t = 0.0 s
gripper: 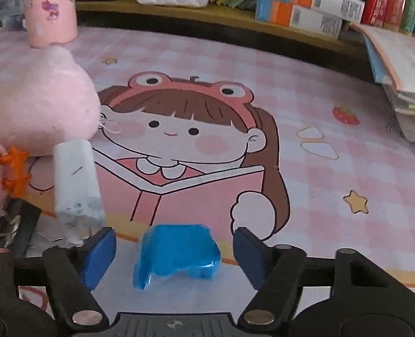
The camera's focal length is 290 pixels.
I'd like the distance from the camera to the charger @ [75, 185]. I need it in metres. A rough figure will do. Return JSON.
{"answer_m": 0.15}
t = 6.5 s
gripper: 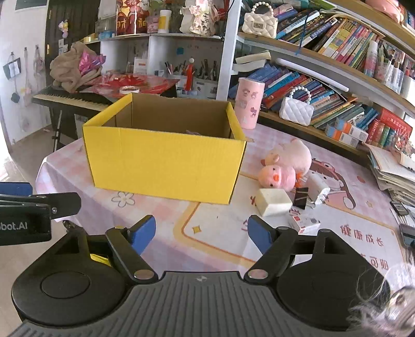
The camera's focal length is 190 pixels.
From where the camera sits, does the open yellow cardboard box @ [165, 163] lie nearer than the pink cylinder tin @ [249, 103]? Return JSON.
{"answer": true}
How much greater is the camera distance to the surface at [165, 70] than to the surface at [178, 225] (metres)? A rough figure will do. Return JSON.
{"answer_m": 0.63}
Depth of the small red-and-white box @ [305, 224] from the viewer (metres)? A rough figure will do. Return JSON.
{"answer_m": 0.28}
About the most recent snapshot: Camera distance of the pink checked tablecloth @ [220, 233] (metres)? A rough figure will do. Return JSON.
{"answer_m": 0.27}
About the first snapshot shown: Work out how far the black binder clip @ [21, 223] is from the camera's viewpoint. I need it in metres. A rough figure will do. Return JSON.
{"answer_m": 0.15}
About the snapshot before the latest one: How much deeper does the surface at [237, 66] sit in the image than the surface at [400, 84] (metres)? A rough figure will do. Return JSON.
{"answer_m": 0.14}
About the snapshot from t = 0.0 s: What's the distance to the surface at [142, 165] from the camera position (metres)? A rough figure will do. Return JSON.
{"answer_m": 0.22}
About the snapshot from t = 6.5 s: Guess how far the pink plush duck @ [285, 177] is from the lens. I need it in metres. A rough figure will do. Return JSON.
{"answer_m": 0.33}
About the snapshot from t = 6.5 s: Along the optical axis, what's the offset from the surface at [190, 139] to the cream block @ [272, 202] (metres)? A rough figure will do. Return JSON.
{"answer_m": 0.05}
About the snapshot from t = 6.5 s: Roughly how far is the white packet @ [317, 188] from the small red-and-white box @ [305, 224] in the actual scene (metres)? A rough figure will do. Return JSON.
{"answer_m": 0.10}
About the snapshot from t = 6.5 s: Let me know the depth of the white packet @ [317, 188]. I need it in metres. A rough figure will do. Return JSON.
{"answer_m": 0.33}
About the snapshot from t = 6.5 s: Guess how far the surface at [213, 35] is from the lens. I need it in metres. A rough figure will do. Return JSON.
{"answer_m": 0.64}
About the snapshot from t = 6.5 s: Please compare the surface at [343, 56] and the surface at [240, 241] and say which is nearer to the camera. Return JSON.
{"answer": "surface at [240, 241]"}
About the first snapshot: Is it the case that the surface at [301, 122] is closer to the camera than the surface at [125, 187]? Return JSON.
{"answer": false}
